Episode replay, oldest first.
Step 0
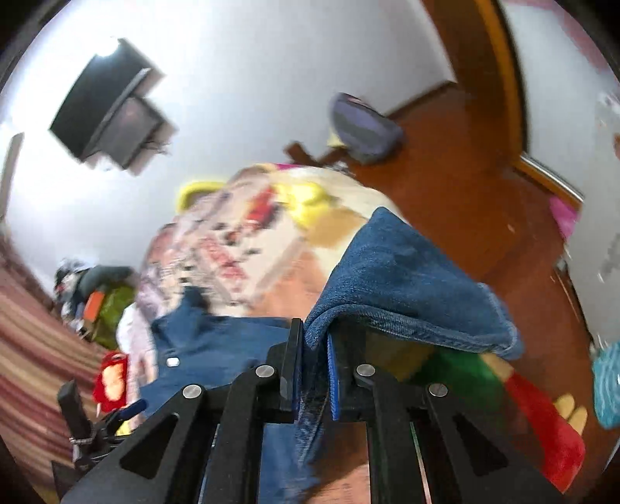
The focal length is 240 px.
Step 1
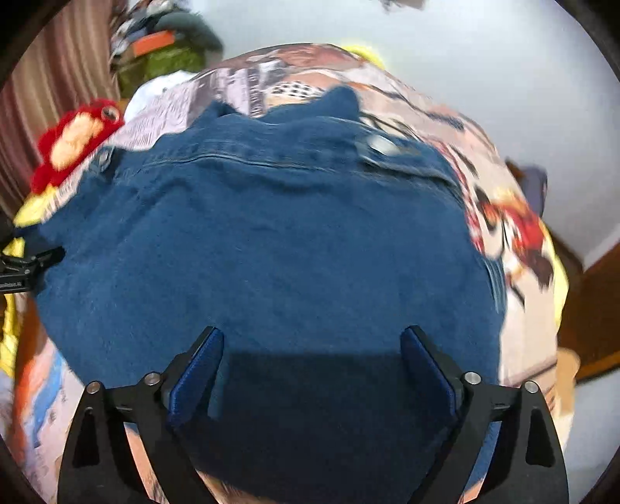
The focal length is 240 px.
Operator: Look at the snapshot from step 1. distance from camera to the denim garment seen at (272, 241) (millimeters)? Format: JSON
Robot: {"result_mm": 135}
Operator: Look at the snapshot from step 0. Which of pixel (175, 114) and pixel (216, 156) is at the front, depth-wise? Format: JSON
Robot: {"result": "pixel (175, 114)"}
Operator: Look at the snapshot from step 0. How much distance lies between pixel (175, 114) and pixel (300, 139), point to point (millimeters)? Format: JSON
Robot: {"result_mm": 824}
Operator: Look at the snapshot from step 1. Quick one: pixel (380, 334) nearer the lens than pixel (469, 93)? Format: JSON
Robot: {"result": true}
